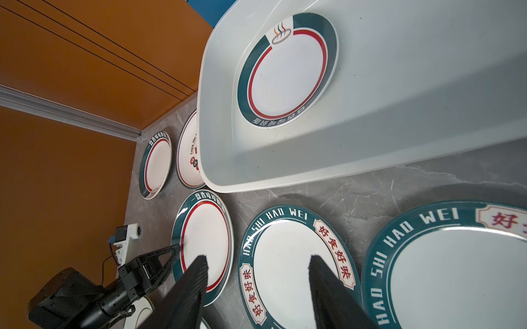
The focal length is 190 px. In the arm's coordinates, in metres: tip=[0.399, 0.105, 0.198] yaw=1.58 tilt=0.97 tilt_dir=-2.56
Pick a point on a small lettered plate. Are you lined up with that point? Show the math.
Small lettered plate: pixel (285, 256)
Going straight down, the gripper lands at: (342, 239)
Offset right in the picture ≈ -0.087 m
Offset up in the picture ≈ -0.027 m
Picture right, in the arm's axes = (cos(yaw), sin(yaw)) = (cos(1.58), sin(1.58)) = (-0.009, 1.000)
Picture up, in the arm's axes = (-sin(yaw), cos(yaw)) = (-1.000, -0.009)
Move = offset right * picture right + offset up * picture up = -0.087 * (-0.009, 1.000) + (-0.027) * (-1.000, -0.009) = (0.028, -0.087) m
Target = tip + move = (0.399, 0.105) + (0.028, -0.087) = (0.427, 0.018) m
Distance to move = sqrt(0.028^2 + (-0.087)^2) = 0.091 m
Lined up (within 0.02 m)? 0.091 >= 0.02, so no
